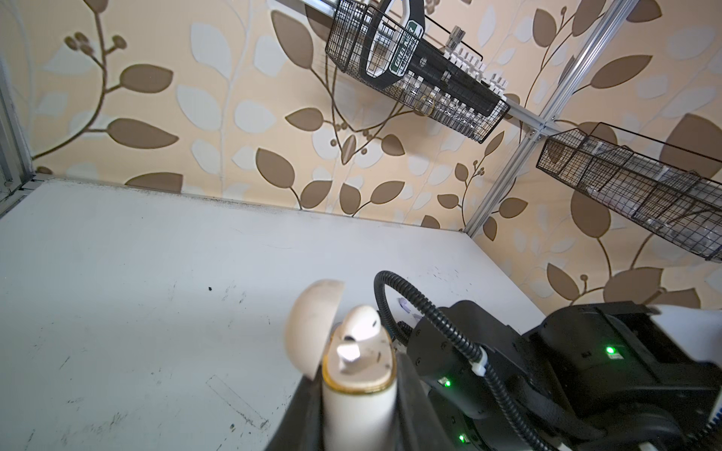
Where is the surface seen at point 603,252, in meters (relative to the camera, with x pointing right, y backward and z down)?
(0.646, -0.667, 0.068)

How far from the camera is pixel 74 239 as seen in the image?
37.6cm

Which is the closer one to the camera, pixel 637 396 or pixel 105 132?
pixel 637 396

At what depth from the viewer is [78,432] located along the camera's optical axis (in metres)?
0.234

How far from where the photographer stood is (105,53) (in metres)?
0.414

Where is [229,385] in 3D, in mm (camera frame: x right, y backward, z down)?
(-159, -305, 182)

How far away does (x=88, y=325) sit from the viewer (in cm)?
30.0

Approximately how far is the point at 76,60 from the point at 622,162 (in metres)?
1.135

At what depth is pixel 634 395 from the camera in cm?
14.7

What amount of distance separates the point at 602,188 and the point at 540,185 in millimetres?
199

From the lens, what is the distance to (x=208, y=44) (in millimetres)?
449

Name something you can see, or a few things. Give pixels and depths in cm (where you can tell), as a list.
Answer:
- seated earbud (361, 324)
- white case (357, 406): 6.4 cm

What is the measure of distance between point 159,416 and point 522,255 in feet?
3.139

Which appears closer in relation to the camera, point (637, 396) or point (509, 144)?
point (637, 396)

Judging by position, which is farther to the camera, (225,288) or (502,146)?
(502,146)

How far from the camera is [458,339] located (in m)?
0.148

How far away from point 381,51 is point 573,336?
426 mm

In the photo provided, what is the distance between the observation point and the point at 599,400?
15.4cm
